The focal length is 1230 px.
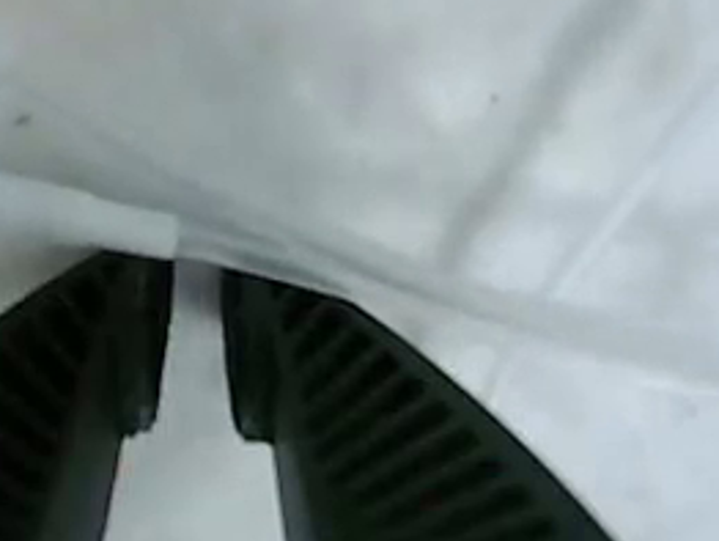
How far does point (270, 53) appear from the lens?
0.397ft

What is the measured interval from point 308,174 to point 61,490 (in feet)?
0.142

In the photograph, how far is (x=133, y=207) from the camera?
0.125m

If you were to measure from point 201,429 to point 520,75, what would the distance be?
0.051 meters

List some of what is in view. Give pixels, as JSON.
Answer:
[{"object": "thin clear dip tube", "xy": [467, 314]}]

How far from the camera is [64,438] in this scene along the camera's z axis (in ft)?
0.328

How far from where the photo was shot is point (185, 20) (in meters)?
0.119

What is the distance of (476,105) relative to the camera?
12.6 centimetres

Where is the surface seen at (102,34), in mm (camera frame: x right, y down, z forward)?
(-25, -23, 118)

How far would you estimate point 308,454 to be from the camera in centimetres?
10.2

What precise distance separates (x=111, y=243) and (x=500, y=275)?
4.1cm

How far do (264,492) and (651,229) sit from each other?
51mm

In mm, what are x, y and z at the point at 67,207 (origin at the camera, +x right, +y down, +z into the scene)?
(-30, -6, 124)

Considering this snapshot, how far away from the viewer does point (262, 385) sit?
120 mm

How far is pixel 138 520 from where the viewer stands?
14.0 cm

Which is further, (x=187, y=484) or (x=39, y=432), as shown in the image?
(x=187, y=484)

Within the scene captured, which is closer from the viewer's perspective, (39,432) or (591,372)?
(39,432)
